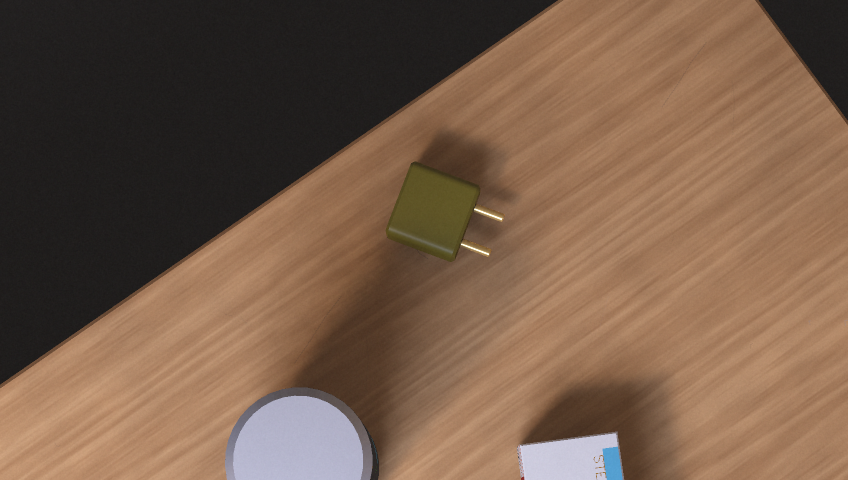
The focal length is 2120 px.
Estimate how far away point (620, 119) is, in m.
1.086
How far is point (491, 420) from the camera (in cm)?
106.5
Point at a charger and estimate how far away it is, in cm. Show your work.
Position in the image: (436, 213)
Endpoints: (433, 254), (461, 178)
Size in pixels = √((461 - 433)² + (254 - 178)²) = 81 px
Real size ≈ 4.0 cm
Depth = focal length × real size / size in pixels = 2120 × 4.0 / 81 = 104.7 cm
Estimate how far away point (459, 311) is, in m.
1.073
